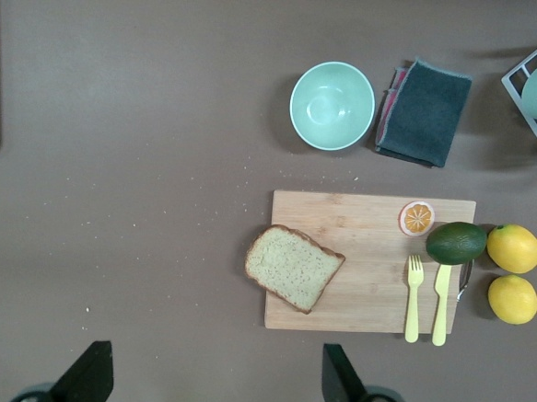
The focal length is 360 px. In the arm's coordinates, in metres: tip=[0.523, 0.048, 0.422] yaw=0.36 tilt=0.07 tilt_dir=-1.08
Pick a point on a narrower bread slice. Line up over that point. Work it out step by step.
Narrower bread slice: at (286, 261)
Going straight down, the gripper lands at: (232, 211)
Gap right in the picture ≈ 0.084 m
Gap up in the picture ≈ -0.077 m
Picture right, in the arm's axes = (cos(yaw), sin(yaw)) = (cos(0.36), sin(0.36)) = (0.936, 0.352)
Picture up, in the arm's axes = (-sin(yaw), cos(yaw)) = (-0.352, 0.936)
Move = gap right · picture right + gap up · picture up = 0.084 · (0.936, 0.352) + (-0.077) · (-0.352, 0.936) = (0.106, -0.043) m
Target = tip + move = (0.523, 0.048) + (0.106, -0.043) = (0.629, 0.005) m
Length of the move = √(0.106² + (-0.043)²) = 0.114 m
Lined up to begin with (within 0.02 m)? 0.114 ≥ 0.02, so no
